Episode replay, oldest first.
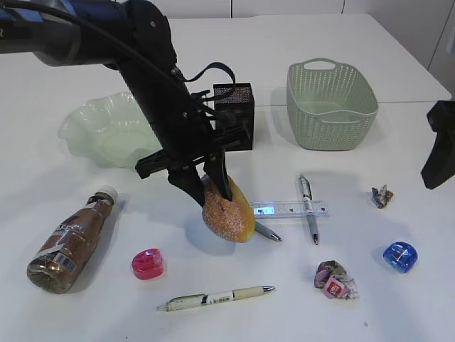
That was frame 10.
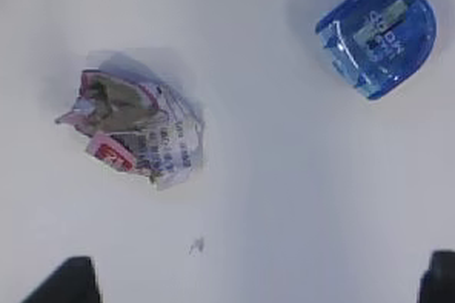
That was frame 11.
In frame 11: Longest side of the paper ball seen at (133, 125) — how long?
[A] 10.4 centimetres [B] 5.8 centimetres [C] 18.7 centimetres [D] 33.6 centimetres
B
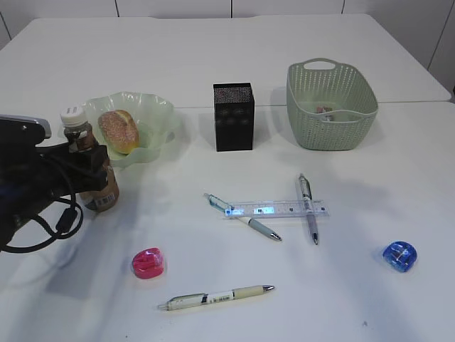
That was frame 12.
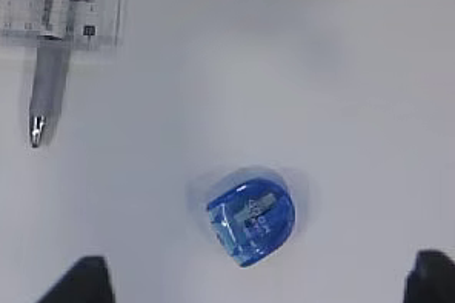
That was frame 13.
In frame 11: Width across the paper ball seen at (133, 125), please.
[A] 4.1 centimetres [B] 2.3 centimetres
A
